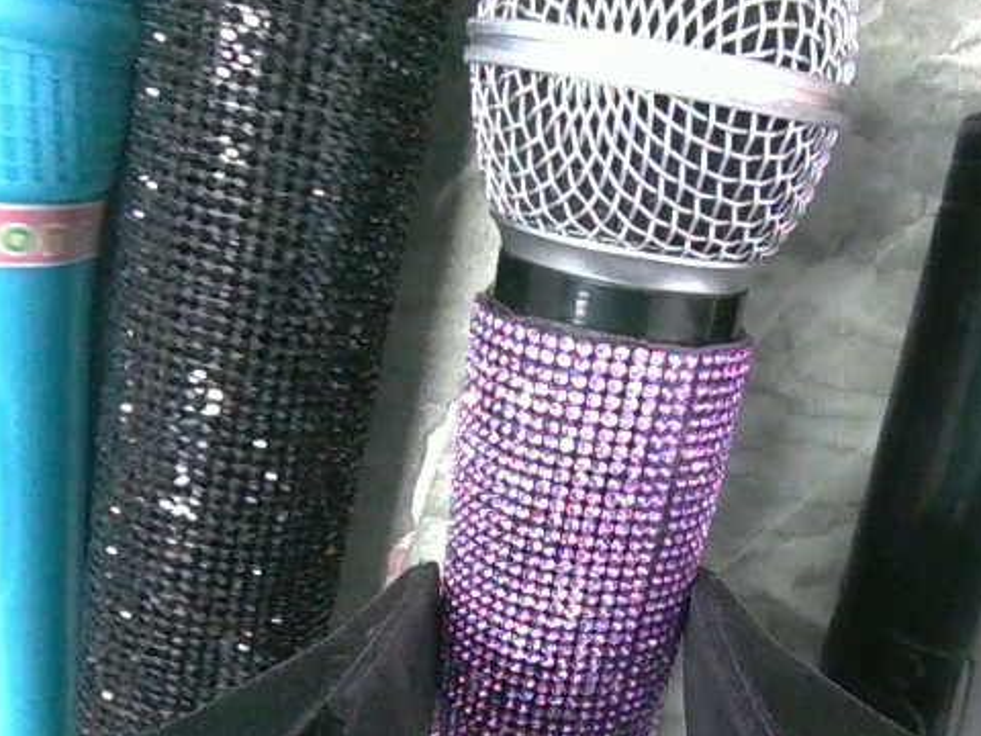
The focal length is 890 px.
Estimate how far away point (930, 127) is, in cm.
14.1
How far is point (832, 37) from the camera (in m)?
0.10
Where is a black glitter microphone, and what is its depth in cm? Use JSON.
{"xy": [285, 72], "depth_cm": 11.2}
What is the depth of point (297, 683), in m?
0.09
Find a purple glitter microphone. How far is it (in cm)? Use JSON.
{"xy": [657, 93], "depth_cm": 9.8}
